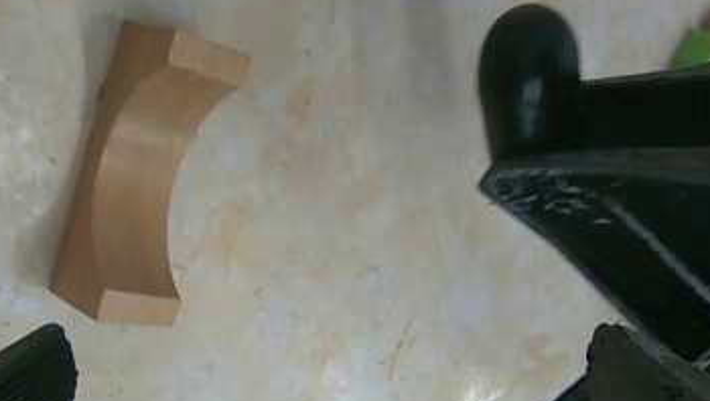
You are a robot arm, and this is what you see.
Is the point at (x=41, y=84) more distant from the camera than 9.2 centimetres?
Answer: Yes
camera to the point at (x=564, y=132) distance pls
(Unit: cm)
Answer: 26.1 centimetres
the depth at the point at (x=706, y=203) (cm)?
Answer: 22.2 centimetres
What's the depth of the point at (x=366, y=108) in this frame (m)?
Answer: 0.303 metres
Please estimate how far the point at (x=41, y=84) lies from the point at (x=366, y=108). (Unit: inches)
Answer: 4.7 inches
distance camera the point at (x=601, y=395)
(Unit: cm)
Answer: 14.0 centimetres
